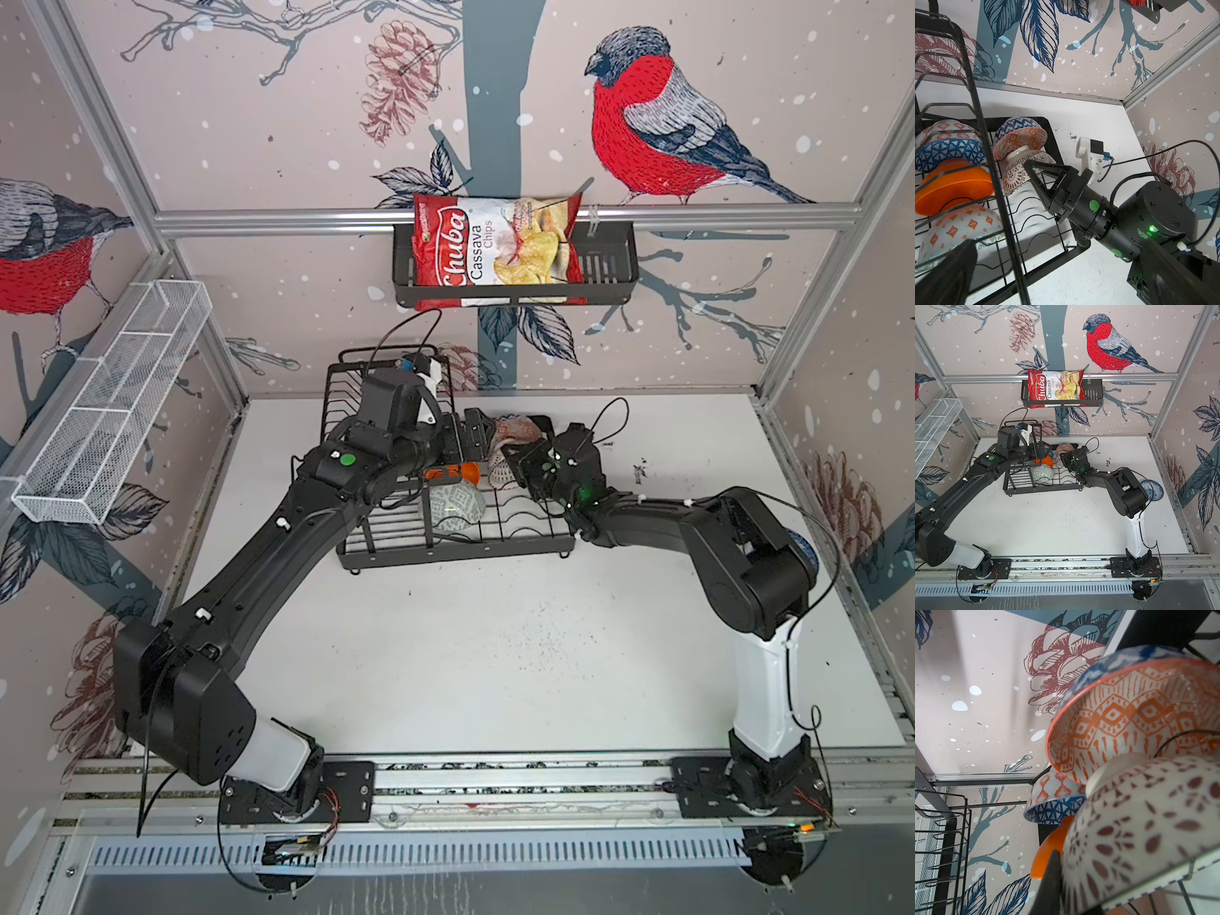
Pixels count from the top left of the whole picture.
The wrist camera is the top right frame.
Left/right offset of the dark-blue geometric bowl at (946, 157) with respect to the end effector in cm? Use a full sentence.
The left/right gap between the gripper fingers and the dark-blue geometric bowl at (946, 157) measures 17.0 cm to the left.

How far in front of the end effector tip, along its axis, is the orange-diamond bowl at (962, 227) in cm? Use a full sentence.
Looking down the gripper's axis, the fingertips are behind the orange-diamond bowl at (962, 227) by 9.1 cm.

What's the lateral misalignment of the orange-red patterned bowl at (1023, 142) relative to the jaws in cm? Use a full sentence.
The left/right displacement of the orange-red patterned bowl at (1023, 142) relative to the tool tip is 6.9 cm to the left.

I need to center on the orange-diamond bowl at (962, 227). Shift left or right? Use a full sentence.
Relative to the gripper, the orange-diamond bowl at (962, 227) is on the left.

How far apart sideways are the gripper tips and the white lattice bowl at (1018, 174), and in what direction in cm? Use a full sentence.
In the left-right direction, the white lattice bowl at (1018, 174) is displaced from the claw by 6.3 cm to the left.

